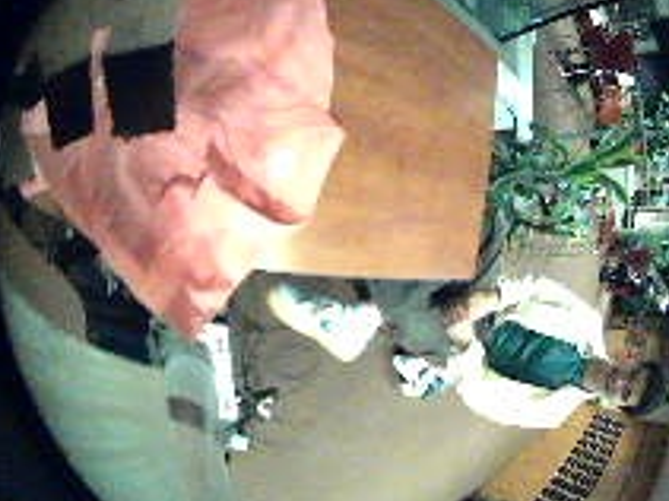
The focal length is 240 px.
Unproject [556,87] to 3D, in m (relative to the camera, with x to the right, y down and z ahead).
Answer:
(2.636, -2.026, 1.612)

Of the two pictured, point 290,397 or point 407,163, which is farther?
point 290,397

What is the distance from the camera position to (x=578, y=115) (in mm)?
1889

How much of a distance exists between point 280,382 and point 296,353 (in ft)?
0.595

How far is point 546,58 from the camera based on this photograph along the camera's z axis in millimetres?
1491

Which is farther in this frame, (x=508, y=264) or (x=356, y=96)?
(x=508, y=264)

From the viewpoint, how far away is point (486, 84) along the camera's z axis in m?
0.393

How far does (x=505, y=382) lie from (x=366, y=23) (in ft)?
3.288

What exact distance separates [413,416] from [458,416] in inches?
22.64

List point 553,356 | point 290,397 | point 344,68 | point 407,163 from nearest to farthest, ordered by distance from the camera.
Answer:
point 344,68, point 407,163, point 553,356, point 290,397

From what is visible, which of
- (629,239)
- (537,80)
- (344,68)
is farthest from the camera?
(629,239)

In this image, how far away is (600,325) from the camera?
19.63 inches

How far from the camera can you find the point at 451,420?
65.45 inches

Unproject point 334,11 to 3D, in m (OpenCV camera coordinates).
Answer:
(-0.036, -0.380, 0.278)

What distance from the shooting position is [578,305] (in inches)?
22.60

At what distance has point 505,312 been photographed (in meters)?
0.706

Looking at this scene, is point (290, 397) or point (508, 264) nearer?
point (290, 397)

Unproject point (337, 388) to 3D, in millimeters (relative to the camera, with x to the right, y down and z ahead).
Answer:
(-24, 756, 1270)

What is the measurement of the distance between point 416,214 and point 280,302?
42.7 cm

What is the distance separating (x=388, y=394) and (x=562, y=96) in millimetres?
3886

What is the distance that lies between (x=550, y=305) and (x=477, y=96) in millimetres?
763

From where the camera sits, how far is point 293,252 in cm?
34.5

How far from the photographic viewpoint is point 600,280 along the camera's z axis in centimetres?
285.9
